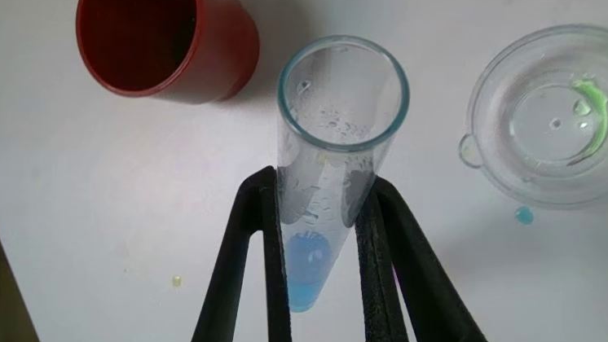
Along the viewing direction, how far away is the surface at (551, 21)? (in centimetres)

Approximately 30.4 cm.

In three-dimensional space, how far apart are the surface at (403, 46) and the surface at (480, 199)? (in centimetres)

Approximately 10.3 cm.

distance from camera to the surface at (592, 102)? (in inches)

Approximately 11.6 in.

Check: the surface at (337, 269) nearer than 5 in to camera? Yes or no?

No.

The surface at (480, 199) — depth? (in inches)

Approximately 12.4 in.

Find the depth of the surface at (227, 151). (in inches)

Approximately 14.5 in.

